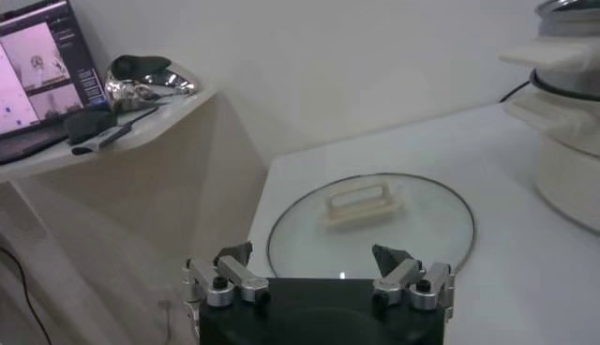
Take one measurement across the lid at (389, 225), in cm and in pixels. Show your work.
Real size ≈ 28.2 cm
Edges: (275, 225), (473, 225)
Apparent size = 473 - 275 = 198 px
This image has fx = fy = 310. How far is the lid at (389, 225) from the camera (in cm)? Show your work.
Depth = focal length * real size / apparent size = 310 * 28.2 / 198 = 44.2 cm
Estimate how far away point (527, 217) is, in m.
0.369
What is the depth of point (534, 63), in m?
0.270
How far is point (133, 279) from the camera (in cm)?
100.7
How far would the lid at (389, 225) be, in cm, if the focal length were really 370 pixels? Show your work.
Depth = focal length * real size / apparent size = 370 * 28.2 / 198 = 52.7 cm
